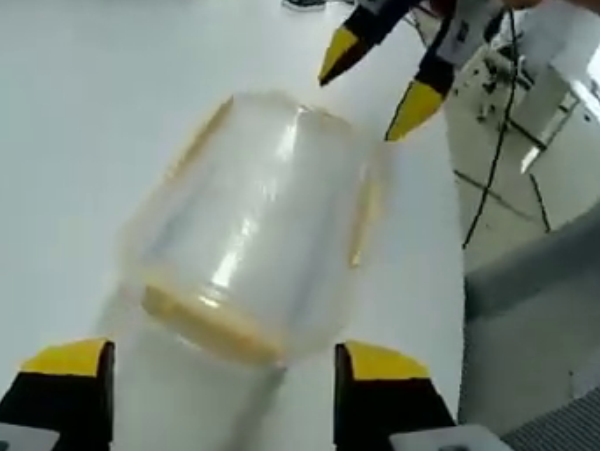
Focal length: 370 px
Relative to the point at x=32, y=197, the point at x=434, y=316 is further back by 8 cm.
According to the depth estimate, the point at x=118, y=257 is 22 cm from the camera.
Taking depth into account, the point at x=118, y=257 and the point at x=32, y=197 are 8 cm apart.
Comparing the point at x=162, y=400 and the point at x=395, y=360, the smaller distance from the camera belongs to the point at x=395, y=360.
